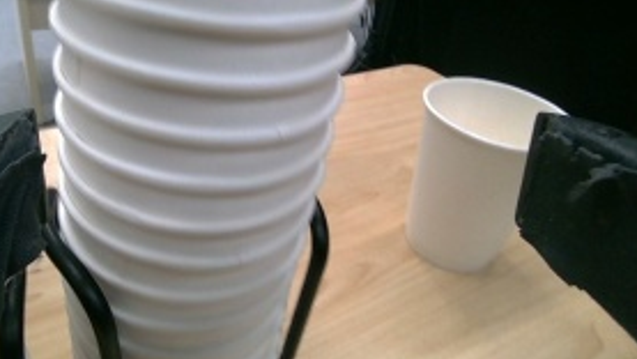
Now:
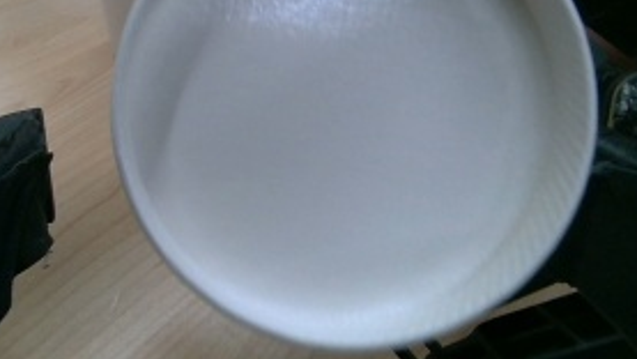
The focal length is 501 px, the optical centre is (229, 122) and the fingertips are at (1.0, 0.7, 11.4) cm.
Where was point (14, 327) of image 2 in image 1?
out of view
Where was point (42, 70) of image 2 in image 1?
[341, 247]
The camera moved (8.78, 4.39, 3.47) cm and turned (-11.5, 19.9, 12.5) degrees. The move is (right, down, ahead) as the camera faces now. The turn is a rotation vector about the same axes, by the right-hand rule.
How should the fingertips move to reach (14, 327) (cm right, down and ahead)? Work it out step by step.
Match in image 1: out of view, so can't triangulate
Depth by eye ≈ 19.9 cm
Right of the camera = (x - centre x) × depth / focal length = (14 - 229) × 19.9 / 501 = -8.5 cm
Down from the camera = (y - centre y) × depth / focal length = (327 - 122) × 19.9 / 501 = 8.1 cm
Offset = (right, down, depth) - fingertips = (-8.5, 8.1, 19.9) - (1.0, 0.7, 11.4) = (-9.5, 7.4, 8.5) cm
Between the fingers? no
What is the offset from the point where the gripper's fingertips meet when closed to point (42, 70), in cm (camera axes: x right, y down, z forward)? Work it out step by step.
Match in image 1: (341, 247)
Lens distortion: small
With the camera's turn undone = (341, 247) rotated by (11.5, -19.9, -12.5) degrees = (177, 135)
Shift in x = 177 - 42 = 135 px
Pixels from centre = 177 - 229 = -52 px
Depth = (focal length × move right - pixels from centre × move ahead) / shift = (501 × 8.78 - (-52) × 3.47) / 135 = (4398.78 - (-180.44)) / 135 = 4579.22 / 135 = 33.9 cm
Right of the camera = (x - centre x) × depth / focal length = (42 - 229) × 33.9 / 501 = -12.7 cm
Down from the camera = (y - centre y) × depth / focal length = (70 - 122) × 33.9 / 501 = -3.5 cm
Offset = (right, down, depth) - fingertips = (-12.7, -3.5, 33.9) - (1.0, 0.7, 11.4) = (-13.7, -4.2, 22.5) cm
Between the fingers? no
